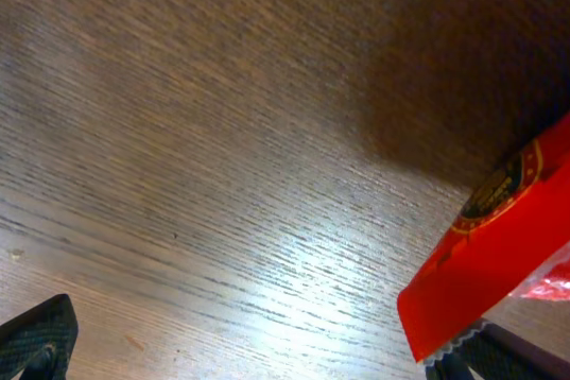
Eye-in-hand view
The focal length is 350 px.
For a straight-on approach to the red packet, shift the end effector 5.8 centimetres right and 2.9 centimetres up.
